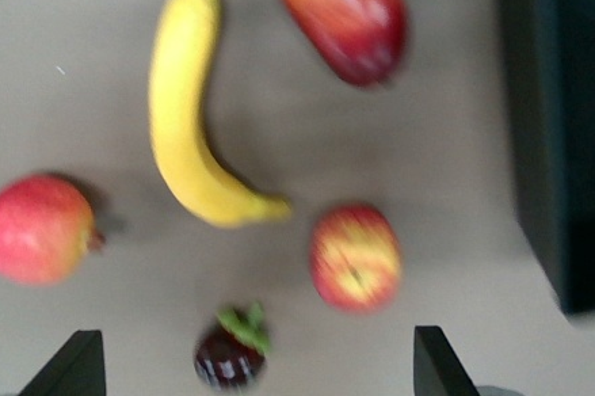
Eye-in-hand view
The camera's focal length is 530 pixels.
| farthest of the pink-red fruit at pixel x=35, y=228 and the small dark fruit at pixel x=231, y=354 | the small dark fruit |
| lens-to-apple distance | 37.3 cm |
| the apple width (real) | 6.5 cm |
